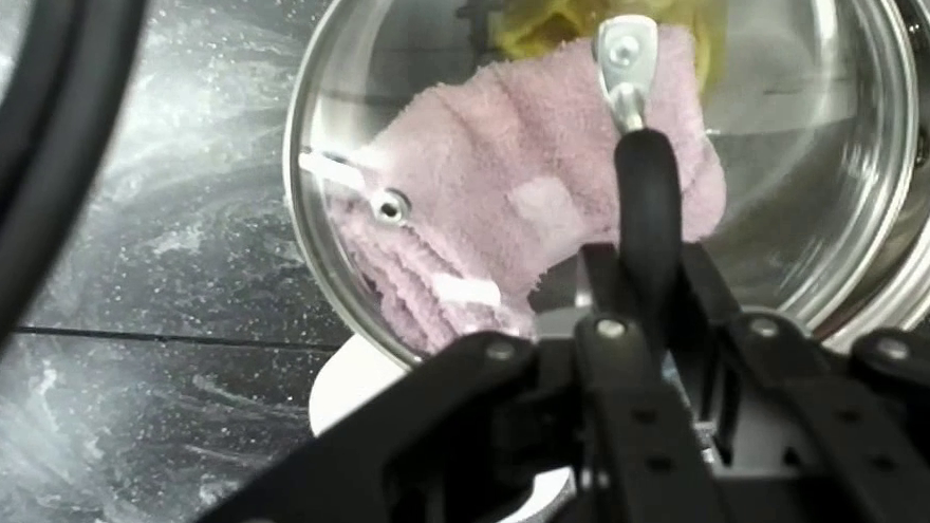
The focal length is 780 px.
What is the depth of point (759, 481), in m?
0.10
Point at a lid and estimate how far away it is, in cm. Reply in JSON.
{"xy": [452, 133], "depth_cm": 21.0}
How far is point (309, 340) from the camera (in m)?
0.39
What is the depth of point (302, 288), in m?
0.38
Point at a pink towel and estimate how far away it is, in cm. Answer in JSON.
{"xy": [495, 152], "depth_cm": 21.2}
